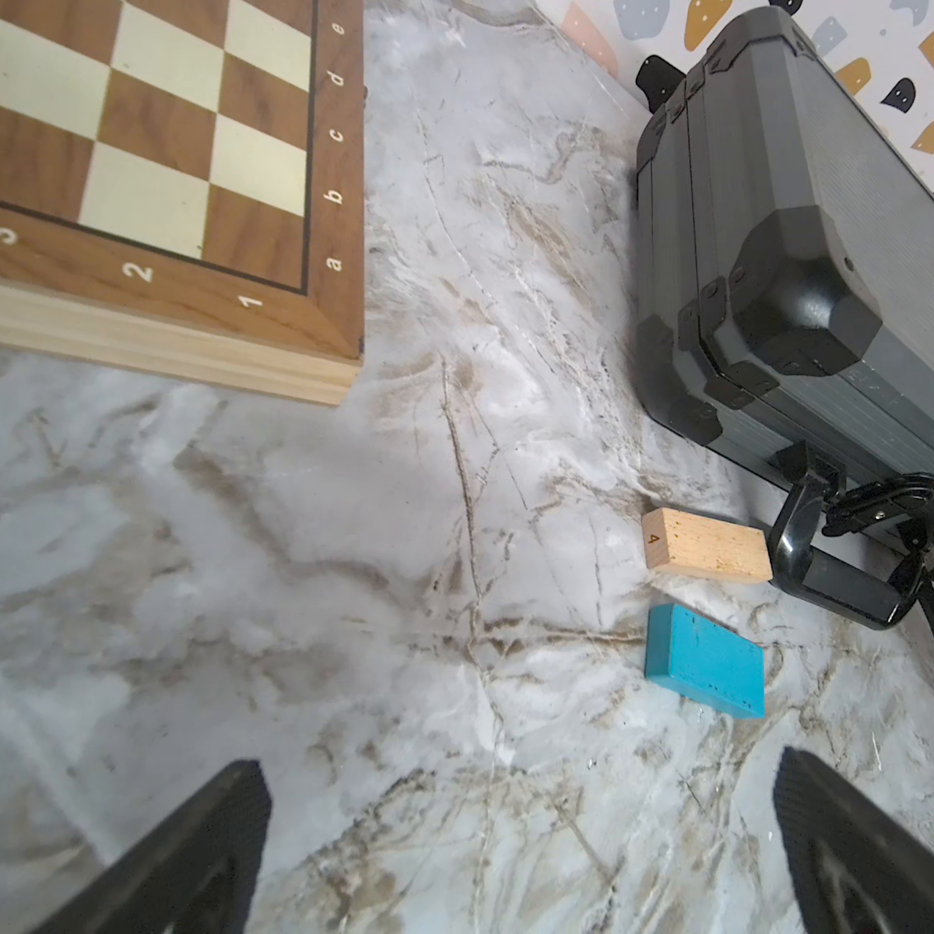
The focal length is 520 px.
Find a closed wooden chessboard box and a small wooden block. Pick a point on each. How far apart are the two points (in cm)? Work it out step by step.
Closed wooden chessboard box: at (66, 163), depth ~ 13.0 cm
Small wooden block: at (705, 546), depth ~ 24.5 cm
Difference across the image ~ 22.3 cm
Depth difference = 24.5 - 13.0 = 11.5 cm
Distance = sqrt(difference across the image**2 + depth difference**2) = sqrt(22.3**2 + 11.5**2) = 25.1 cm
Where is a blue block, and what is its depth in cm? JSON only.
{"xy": [705, 658], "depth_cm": 22.1}
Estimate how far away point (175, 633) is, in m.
0.137
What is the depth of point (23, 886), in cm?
10.9
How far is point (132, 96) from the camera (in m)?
0.145
